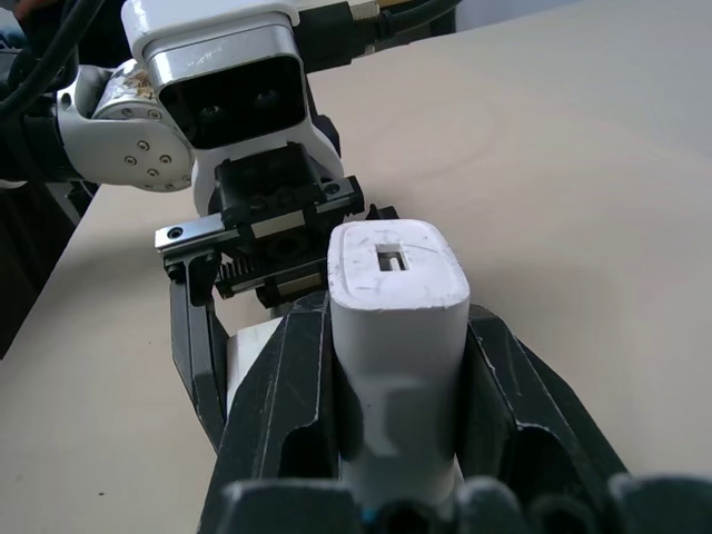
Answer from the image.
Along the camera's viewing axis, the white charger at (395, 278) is seven centimetres out.
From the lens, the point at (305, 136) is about seventeen centimetres away.
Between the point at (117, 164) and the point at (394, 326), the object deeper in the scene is the point at (117, 164).
